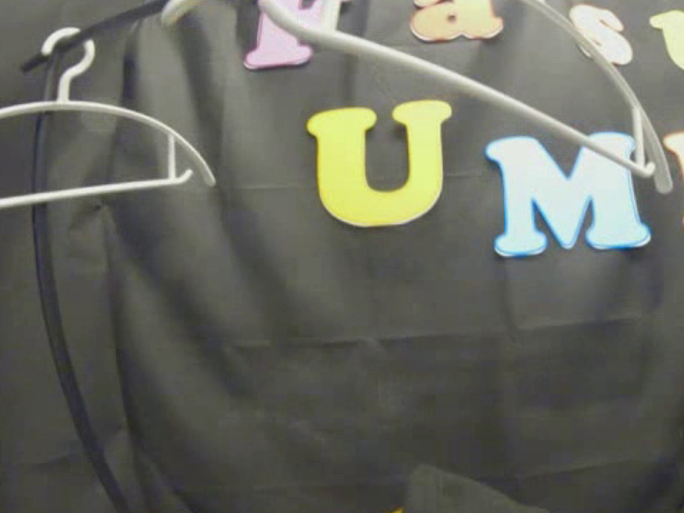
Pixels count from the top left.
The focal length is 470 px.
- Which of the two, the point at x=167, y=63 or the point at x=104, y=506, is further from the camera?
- The point at x=167, y=63, I'd say.
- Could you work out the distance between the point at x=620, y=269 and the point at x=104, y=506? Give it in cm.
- 125.2 centimeters
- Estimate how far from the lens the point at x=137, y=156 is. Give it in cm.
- The point at x=137, y=156 sits about 101.9 centimeters away.
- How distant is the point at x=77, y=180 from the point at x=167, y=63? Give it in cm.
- My estimate is 44.8 centimeters.
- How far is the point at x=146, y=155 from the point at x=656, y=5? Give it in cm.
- 152.0 centimeters
